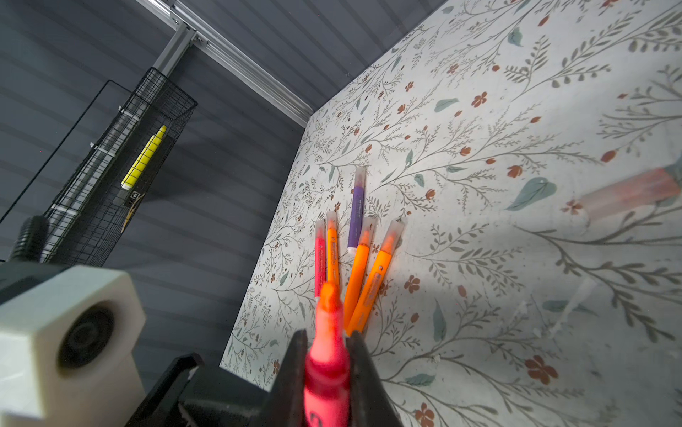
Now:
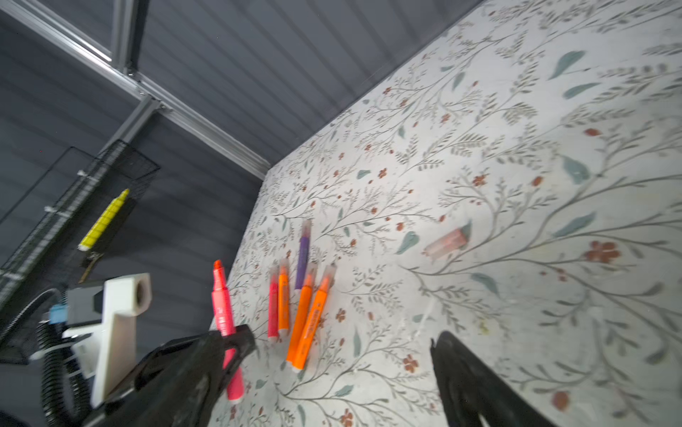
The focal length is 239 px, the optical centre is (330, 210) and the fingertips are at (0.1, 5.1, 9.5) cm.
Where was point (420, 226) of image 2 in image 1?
[557, 170]
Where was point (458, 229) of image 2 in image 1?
[653, 171]
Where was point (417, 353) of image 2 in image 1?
[555, 357]
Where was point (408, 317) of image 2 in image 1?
[534, 301]
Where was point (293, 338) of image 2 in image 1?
[346, 302]
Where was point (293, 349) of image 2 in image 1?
[347, 316]
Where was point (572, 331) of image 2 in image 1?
out of view
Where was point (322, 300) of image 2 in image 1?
[385, 263]
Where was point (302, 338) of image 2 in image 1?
[359, 305]
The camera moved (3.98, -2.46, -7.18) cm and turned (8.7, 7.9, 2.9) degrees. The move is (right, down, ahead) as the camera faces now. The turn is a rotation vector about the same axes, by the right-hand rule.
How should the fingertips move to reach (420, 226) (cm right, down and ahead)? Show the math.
Match in image 1: (557, 170)
Lens distortion: small
Without the rotation = (557, 170) rotated by (-8.7, -7.9, -2.9) degrees = (497, 200)
Shift in x = 497 − 420 = 77 px
Pixels from centre = 497 − 330 = 167 px
Depth = (focal length × move right − pixels from centre × move ahead) ÷ shift = (239 × 3.98 − 167 × (-7.18)) ÷ 77 = (951.22 − (-1199.06)) ÷ 77 = 2150.28 ÷ 77 = 27.9 cm
Right of the camera = (x − centre x) × depth ÷ focal length = (420 − 330) × 27.9 ÷ 239 = 10.5 cm
Down from the camera = (y − centre y) × depth ÷ focal length = (226 − 210) × 27.9 ÷ 239 = 1.9 cm
From the fingertips = (right, down, depth) − fingertips = (10.5, 1.9, 27.9) − (0.1, 5.1, 9.5) = (10.4, -3.2, 18.4) cm
Would closing now pinch that exact spot? no
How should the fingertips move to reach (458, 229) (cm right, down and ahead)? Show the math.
Match in image 1: (653, 171)
Lens distortion: small
Without the rotation = (653, 171) rotated by (-8.7, -7.9, -2.9) degrees = (569, 198)
Shift in x = 569 − 458 = 111 px
Pixels from centre = 569 − 330 = 239 px
Depth = (focal length × move right − pixels from centre × move ahead) ÷ shift = (239 × 3.98 − 239 × (-7.18)) ÷ 111 = (951.22 − (-1716.02)) ÷ 111 = 2667.24 ÷ 111 = 24.0 cm
Right of the camera = (x − centre x) × depth ÷ focal length = (458 − 330) × 24.0 ÷ 239 = 12.9 cm
Down from the camera = (y − centre y) × depth ÷ focal length = (229 − 210) × 24.0 ÷ 239 = 1.9 cm
From the fingertips = (right, down, depth) − fingertips = (12.9, 1.9, 24.0) − (0.1, 5.1, 9.5) = (12.8, -3.2, 14.5) cm
Would closing now pinch that exact spot? no
